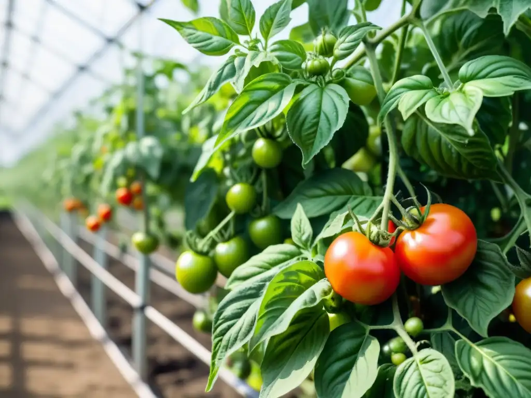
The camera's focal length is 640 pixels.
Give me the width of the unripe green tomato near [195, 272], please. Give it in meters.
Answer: Approx. 0.046 m
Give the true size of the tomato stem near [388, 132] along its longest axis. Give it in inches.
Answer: Approx. 6.3 in
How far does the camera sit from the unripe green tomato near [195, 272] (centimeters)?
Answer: Approx. 67.7 cm
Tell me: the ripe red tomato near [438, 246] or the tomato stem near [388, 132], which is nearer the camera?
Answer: The ripe red tomato
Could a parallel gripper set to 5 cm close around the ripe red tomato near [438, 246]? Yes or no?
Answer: No
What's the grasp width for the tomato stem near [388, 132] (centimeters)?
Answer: Approx. 0.7 cm
